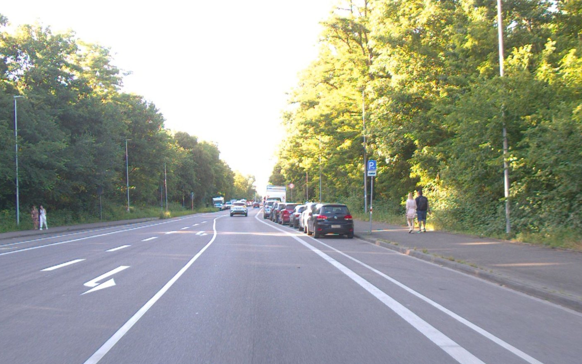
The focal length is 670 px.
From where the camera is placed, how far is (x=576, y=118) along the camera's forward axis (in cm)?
1920

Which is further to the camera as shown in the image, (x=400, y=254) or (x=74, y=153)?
(x=74, y=153)

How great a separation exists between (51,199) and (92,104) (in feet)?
27.2

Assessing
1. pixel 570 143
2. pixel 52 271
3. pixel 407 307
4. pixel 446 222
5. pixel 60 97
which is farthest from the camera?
pixel 60 97

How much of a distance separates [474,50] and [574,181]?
9.76 metres

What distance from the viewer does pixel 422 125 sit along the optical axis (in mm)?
35808

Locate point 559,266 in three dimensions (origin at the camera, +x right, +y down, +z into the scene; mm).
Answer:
(5711, 1718, 14411)

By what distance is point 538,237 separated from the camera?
2027 cm

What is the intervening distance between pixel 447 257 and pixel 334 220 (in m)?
11.7

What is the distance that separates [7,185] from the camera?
150 feet

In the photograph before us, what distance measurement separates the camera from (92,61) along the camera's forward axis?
66389 mm

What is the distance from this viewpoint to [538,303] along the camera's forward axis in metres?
10.7

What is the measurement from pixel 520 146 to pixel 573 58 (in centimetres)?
359

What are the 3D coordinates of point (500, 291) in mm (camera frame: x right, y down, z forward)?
(3721, 1863, 12022)

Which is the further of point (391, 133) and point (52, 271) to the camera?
point (391, 133)

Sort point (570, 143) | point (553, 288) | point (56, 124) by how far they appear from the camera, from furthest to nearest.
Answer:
point (56, 124), point (570, 143), point (553, 288)

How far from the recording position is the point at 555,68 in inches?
1006

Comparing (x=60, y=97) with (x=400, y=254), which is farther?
(x=60, y=97)

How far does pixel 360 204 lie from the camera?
49140mm

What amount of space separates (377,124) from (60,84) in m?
30.0

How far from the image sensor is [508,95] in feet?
76.5

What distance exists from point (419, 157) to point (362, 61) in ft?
45.4

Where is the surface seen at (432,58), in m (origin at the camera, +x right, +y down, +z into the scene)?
(7.62, -6.31, 36.62)
